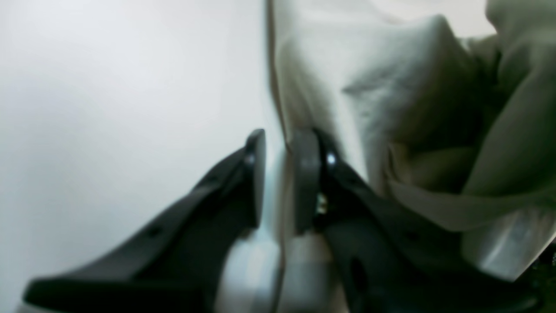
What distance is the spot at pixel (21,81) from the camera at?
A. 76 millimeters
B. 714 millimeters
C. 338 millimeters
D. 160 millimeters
A.

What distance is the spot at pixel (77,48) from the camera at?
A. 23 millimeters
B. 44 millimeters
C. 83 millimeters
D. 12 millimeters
C.

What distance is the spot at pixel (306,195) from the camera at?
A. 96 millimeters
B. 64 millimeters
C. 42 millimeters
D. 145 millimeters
A.

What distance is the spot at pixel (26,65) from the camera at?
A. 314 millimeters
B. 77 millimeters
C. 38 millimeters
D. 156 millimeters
B.

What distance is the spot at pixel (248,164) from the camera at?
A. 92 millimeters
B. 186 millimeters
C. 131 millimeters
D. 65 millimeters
A.

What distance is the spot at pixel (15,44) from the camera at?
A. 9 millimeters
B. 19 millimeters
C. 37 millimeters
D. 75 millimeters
D.

